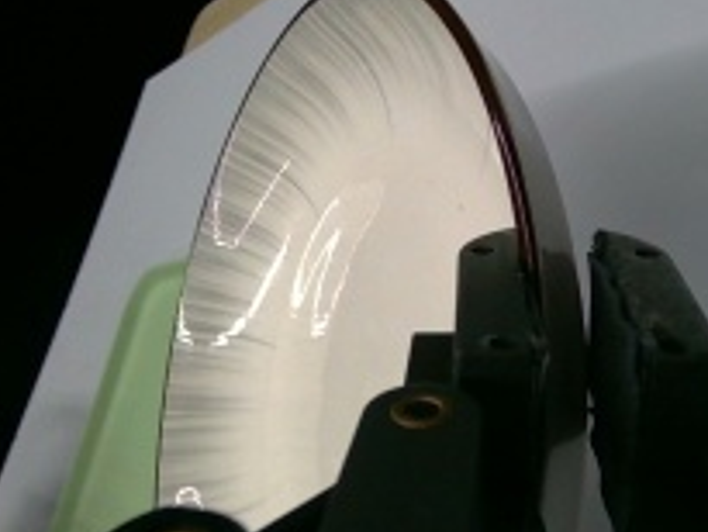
Distance of the point at (160,285) from the lens? (Unit: cm) Return JSON.
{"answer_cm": 57.2}

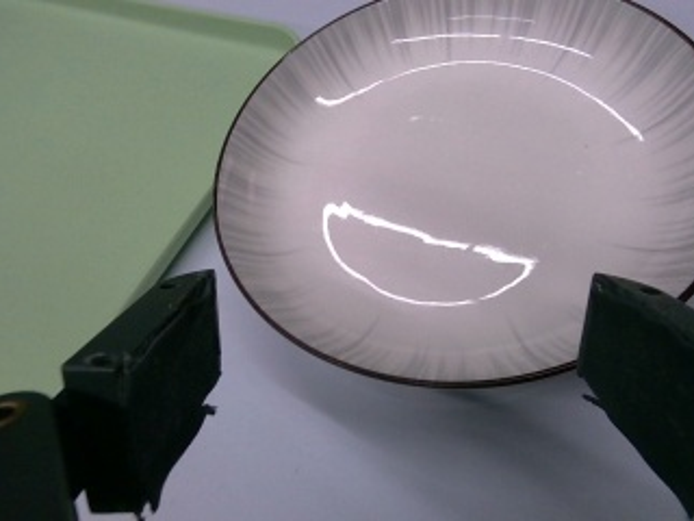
Distance of the point at (298,261) from the lens? (Unit: cm) Return JSON.
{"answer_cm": 18.6}

